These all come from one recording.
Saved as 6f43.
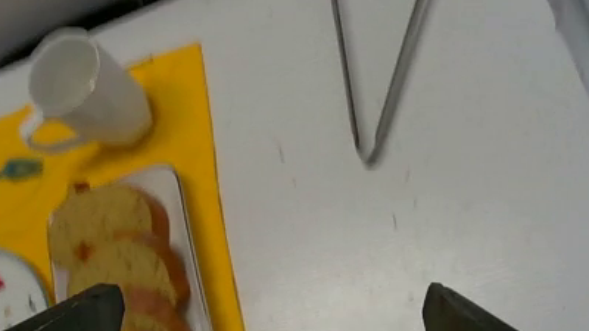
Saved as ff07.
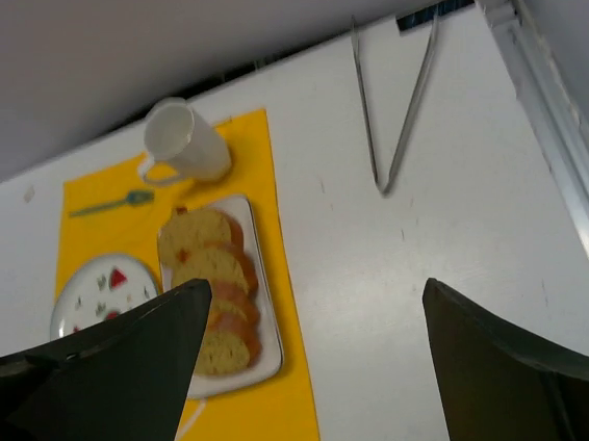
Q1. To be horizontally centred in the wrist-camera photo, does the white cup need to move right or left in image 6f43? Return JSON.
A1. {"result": "right"}

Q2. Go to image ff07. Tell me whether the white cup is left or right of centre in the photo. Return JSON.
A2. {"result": "left"}

